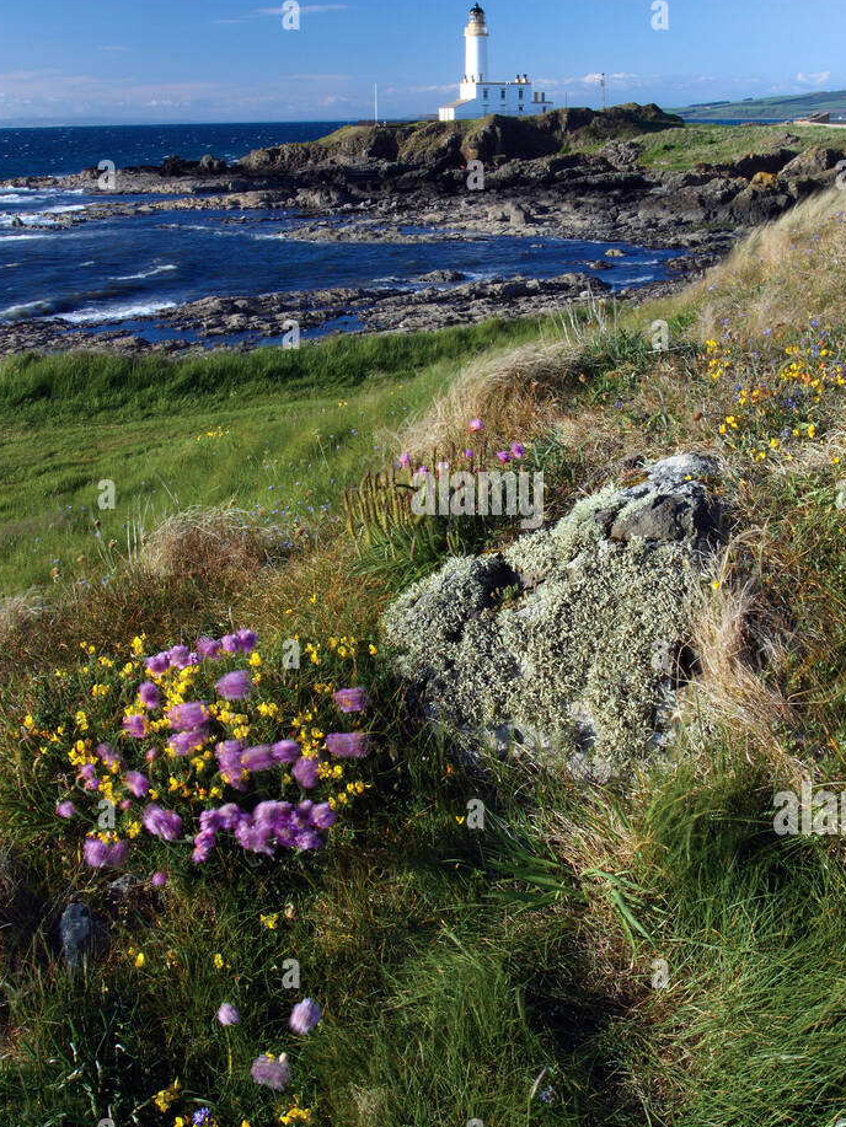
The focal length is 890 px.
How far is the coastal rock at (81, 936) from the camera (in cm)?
315.0
